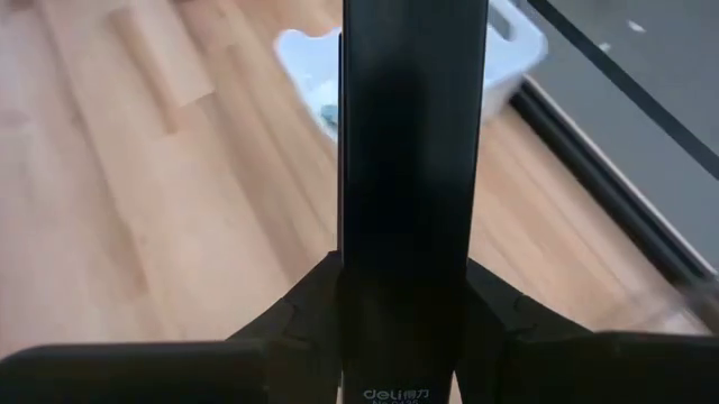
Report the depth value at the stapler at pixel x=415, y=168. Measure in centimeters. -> 7.4 centimeters.
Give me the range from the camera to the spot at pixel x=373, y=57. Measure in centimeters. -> 7.0 centimeters.
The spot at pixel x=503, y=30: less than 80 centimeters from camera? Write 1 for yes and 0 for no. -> 1
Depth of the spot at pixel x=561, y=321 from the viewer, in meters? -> 0.064 meters.
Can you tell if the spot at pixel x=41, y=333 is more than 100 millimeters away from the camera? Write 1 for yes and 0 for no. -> 1
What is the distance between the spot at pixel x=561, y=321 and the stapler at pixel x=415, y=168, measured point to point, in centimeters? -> 3.9 centimeters.
